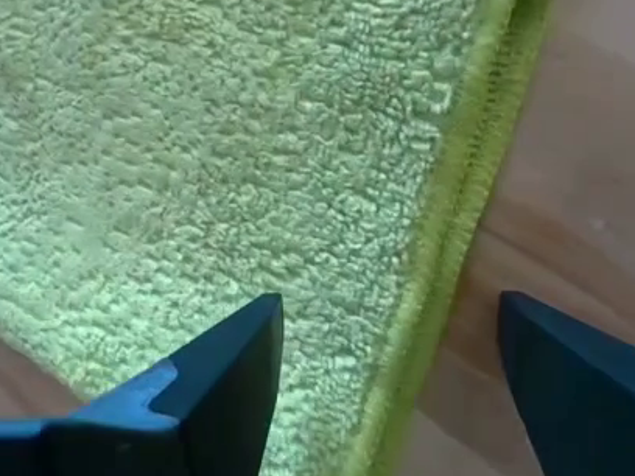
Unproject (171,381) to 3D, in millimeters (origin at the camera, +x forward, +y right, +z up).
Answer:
(68, -19, -19)

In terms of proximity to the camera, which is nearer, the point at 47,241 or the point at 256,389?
the point at 256,389

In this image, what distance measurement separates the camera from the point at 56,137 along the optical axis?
167mm

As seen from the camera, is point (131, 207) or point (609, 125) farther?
point (131, 207)

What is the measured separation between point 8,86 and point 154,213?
0.255 ft

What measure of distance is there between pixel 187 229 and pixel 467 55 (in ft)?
0.286

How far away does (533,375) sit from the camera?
0.289ft

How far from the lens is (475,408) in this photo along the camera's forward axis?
0.112 metres

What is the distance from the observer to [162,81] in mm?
146

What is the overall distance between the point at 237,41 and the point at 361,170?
0.050m

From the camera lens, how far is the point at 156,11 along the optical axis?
14.6cm

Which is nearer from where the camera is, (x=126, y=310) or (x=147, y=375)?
(x=147, y=375)

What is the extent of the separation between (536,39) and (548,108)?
15 millimetres

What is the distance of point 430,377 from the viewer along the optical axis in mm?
116

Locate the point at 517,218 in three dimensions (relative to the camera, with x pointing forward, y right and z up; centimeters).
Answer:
(10.5, 4.3, 0.4)

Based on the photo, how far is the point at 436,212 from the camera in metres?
0.112

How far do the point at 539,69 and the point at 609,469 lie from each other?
75mm

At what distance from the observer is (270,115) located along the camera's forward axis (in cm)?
13.1

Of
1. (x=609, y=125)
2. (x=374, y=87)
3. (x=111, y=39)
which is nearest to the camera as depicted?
(x=609, y=125)

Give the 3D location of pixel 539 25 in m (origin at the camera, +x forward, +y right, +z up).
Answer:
(0.101, 0.046, 0.044)

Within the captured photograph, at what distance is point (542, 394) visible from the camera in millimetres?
85

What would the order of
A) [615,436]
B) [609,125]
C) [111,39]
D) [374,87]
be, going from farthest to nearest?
1. [111,39]
2. [374,87]
3. [609,125]
4. [615,436]

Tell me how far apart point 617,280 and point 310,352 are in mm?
72
